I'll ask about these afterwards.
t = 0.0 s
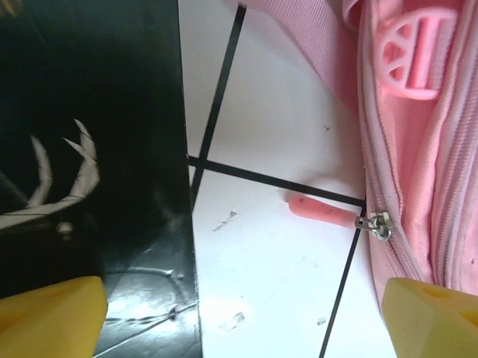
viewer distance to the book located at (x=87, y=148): 4 inches
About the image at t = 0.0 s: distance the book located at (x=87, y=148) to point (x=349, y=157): 5 inches
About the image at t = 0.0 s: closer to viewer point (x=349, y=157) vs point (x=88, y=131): point (x=88, y=131)
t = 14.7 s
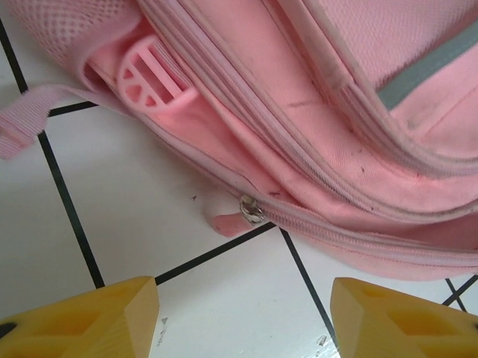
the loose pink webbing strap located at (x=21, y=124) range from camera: 6 inches
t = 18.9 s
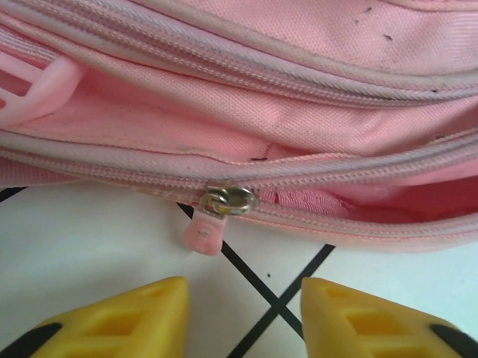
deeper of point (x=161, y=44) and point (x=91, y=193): point (x=91, y=193)
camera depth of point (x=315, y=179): 4 inches
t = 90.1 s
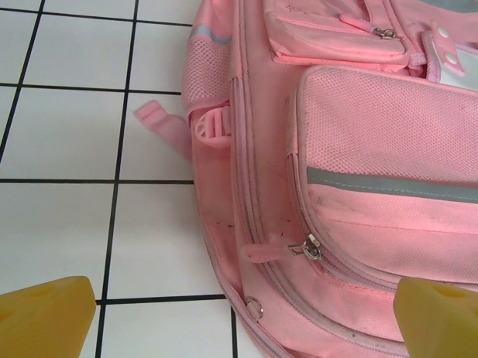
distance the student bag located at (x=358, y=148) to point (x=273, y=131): 2 inches
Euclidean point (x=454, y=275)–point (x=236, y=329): 6 inches
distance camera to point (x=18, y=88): 12 inches
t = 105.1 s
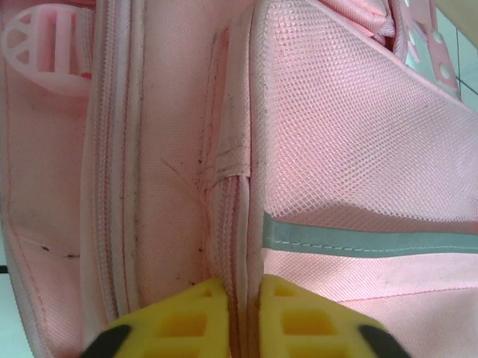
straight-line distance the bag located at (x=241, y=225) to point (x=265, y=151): 1 inch
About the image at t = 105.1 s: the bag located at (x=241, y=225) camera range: 3 inches
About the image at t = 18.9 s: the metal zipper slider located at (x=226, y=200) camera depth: 4 inches
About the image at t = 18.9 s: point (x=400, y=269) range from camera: 5 inches
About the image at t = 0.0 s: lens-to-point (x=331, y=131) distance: 6 inches
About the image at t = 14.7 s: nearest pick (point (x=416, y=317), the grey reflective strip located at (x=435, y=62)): point (x=416, y=317)
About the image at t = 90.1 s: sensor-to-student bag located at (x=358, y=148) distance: 7 inches
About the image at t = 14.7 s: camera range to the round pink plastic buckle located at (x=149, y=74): 5 inches
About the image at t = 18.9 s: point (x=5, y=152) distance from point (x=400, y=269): 6 inches
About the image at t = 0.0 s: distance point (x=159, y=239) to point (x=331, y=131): 4 inches
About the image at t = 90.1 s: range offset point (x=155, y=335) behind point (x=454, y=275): 3 inches
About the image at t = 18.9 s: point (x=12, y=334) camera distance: 4 inches
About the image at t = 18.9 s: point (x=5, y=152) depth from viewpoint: 3 inches
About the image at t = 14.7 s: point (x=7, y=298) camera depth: 5 inches
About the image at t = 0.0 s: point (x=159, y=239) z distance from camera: 5 inches
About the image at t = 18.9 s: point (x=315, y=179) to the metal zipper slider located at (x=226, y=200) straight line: 1 inch
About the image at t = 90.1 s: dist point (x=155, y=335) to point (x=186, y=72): 9 inches
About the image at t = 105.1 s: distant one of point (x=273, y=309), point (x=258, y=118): point (x=258, y=118)
